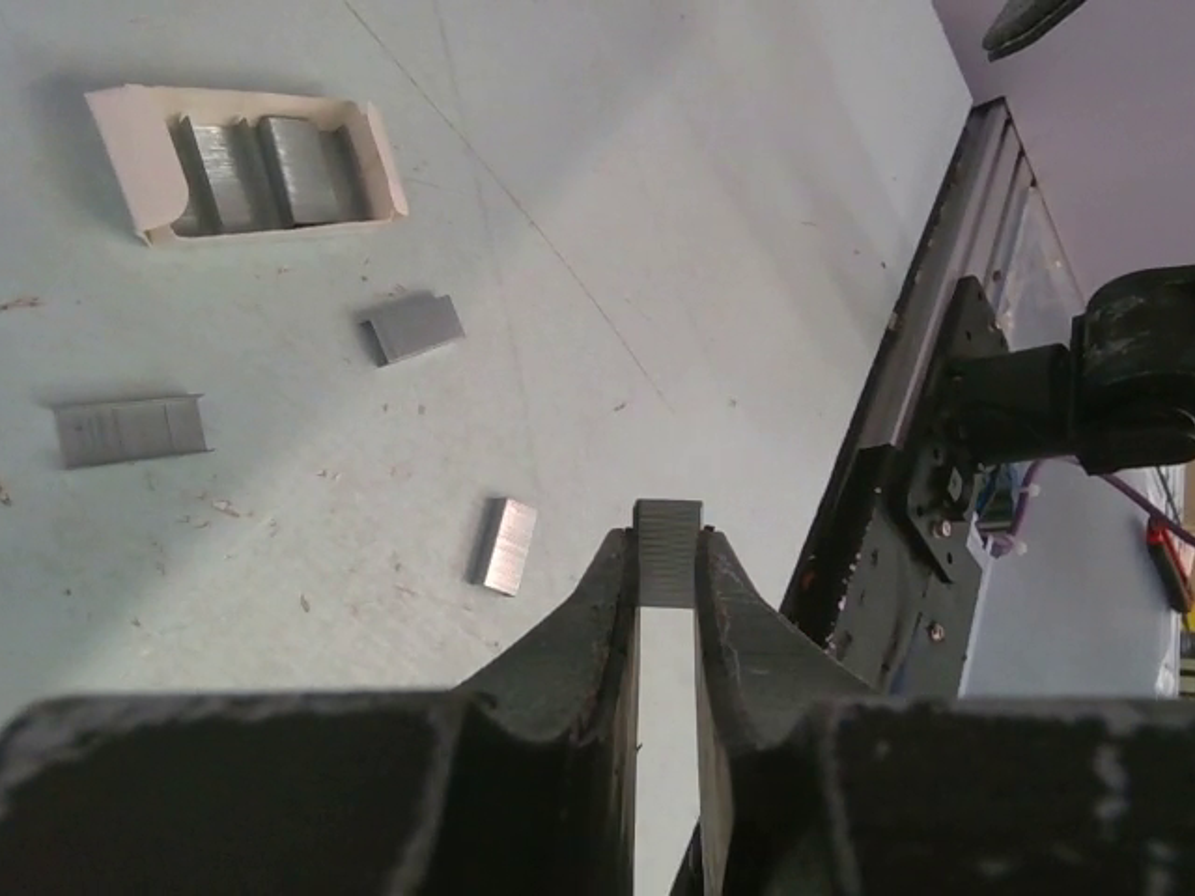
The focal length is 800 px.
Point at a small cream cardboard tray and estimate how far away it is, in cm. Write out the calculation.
Pixel: (135, 111)
Edge pixels: (114, 166), (388, 153)
Span in the image = √((388 - 114)² + (166 - 153)²) = 274 px
True span ≈ 6.0 cm
Depth = focal length × true span / span in the image = 800 × 6.0 / 274 = 17.5 cm
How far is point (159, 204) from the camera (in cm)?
16.4
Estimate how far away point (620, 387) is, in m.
0.279
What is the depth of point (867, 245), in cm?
43.1
